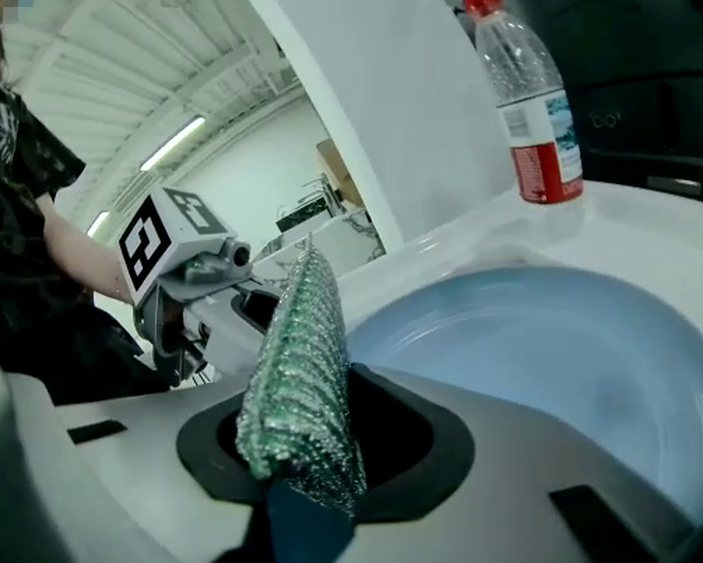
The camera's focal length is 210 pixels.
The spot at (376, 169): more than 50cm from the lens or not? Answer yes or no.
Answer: No
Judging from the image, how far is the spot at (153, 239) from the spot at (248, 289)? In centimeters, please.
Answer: About 8.9cm
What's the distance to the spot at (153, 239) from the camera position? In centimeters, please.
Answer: About 10.4cm
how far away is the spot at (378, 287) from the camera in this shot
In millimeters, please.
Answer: About 237mm
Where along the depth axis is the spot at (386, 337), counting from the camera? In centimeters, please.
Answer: About 17.8cm
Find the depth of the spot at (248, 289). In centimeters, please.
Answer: About 17.5cm
